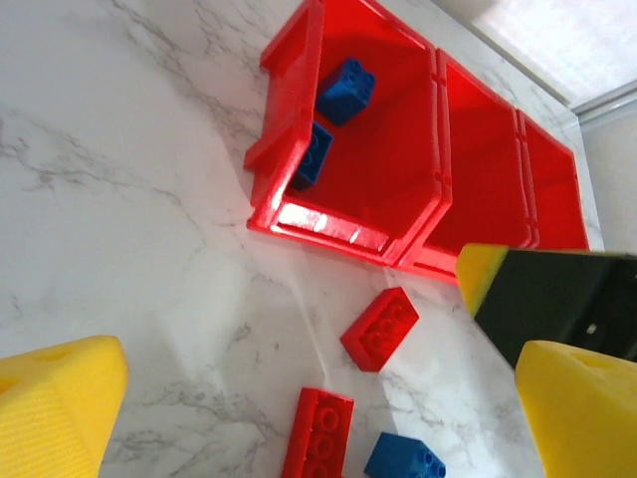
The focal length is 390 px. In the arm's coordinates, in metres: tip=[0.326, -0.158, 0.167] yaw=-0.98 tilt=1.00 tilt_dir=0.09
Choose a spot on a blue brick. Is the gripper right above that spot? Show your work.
Blue brick: at (311, 166)
Spot straight below the gripper: (154, 359)
Error right in the image ~ 0.085 m
Error up in the image ~ 0.136 m
Image right, in the arm's axes = (cos(yaw), sin(yaw)) = (cos(-0.98), sin(-0.98)) = (0.557, -0.830)
Image up, in the arm's axes = (-sin(yaw), cos(yaw)) = (0.830, 0.557)
Move = error right * image right + error up * image up = 0.085 * (0.557, -0.830) + 0.136 * (0.830, 0.557) = (0.160, 0.005) m
Goal = tip + move = (0.326, -0.158) + (0.160, 0.005) = (0.486, -0.153) m
Length of the move = sqrt(0.160**2 + 0.005**2) = 0.160 m
Lined up (within 0.02 m)? 0.160 >= 0.02, so no
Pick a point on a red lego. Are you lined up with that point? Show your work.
Red lego: at (381, 328)
Spot straight below the gripper: (154, 359)
Error right in the image ~ 0.153 m
Error up in the image ~ 0.026 m
Image right, in the arm's axes = (cos(yaw), sin(yaw)) = (cos(-0.98), sin(-0.98)) = (0.557, -0.830)
Image up, in the arm's axes = (-sin(yaw), cos(yaw)) = (0.830, 0.557)
Move = error right * image right + error up * image up = 0.153 * (0.557, -0.830) + 0.026 * (0.830, 0.557) = (0.107, -0.113) m
Goal = tip + move = (0.326, -0.158) + (0.107, -0.113) = (0.433, -0.271) m
Length of the move = sqrt(0.107**2 + (-0.113)**2) = 0.156 m
Lined up (within 0.02 m)? 0.156 >= 0.02, so no
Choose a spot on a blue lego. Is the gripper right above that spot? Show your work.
Blue lego: at (345, 90)
Spot straight below the gripper: (154, 359)
Error right in the image ~ 0.106 m
Error up in the image ~ 0.202 m
Image right, in the arm's axes = (cos(yaw), sin(yaw)) = (cos(-0.98), sin(-0.98)) = (0.557, -0.830)
Image up, in the arm's axes = (-sin(yaw), cos(yaw)) = (0.830, 0.557)
Move = error right * image right + error up * image up = 0.106 * (0.557, -0.830) + 0.202 * (0.830, 0.557) = (0.227, 0.025) m
Goal = tip + move = (0.326, -0.158) + (0.227, 0.025) = (0.553, -0.133) m
Length of the move = sqrt(0.227**2 + 0.025**2) = 0.228 m
Lined up (within 0.02 m)? 0.228 >= 0.02, so no
